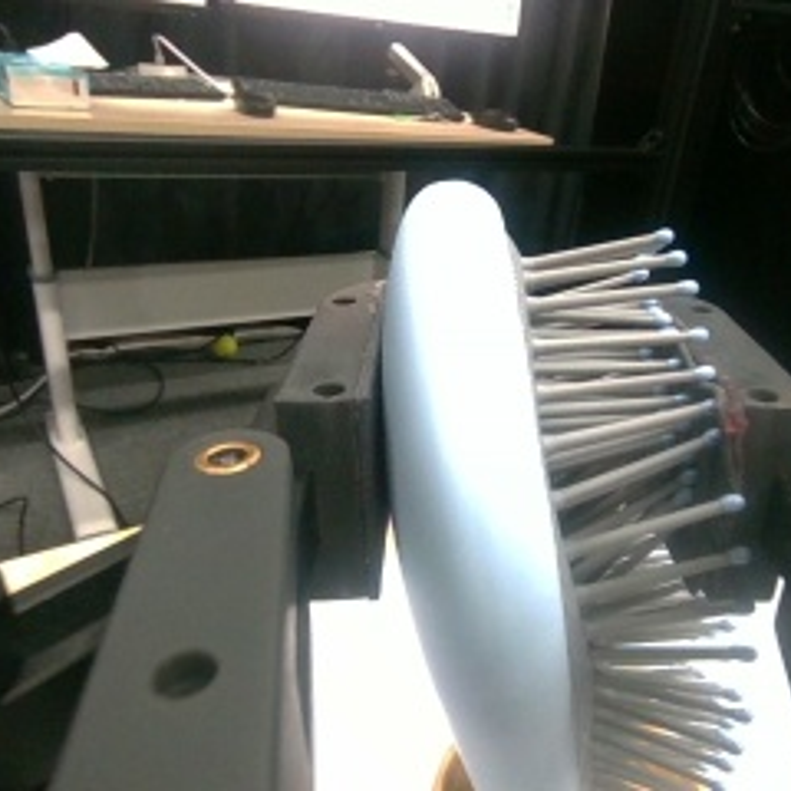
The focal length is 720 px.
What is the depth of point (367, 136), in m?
1.10
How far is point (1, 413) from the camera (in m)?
1.64
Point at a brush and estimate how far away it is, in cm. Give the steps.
Pixel: (601, 486)
Endpoints: (392, 498), (724, 473)
Apparent size = √((724 - 392)² + (498 - 473)²) = 333 px
True size ≈ 4.2 cm
Distance from the camera = focal length · true size / apparent size = 720 · 4.2 / 333 = 9.1 cm
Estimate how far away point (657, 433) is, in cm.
9.4
